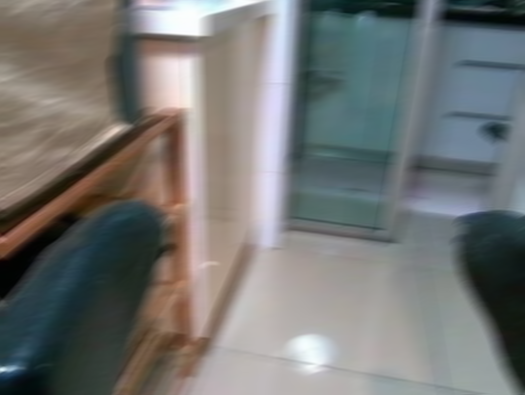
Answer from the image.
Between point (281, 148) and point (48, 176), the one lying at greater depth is point (281, 148).
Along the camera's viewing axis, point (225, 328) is 1168 mm out.
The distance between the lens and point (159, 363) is 968 mm.
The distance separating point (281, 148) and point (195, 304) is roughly 516 mm.
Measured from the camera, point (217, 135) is 937 mm away.
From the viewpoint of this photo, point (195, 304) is 993 mm away.
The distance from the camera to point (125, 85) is 635 mm.
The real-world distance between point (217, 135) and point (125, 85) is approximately 318 mm.
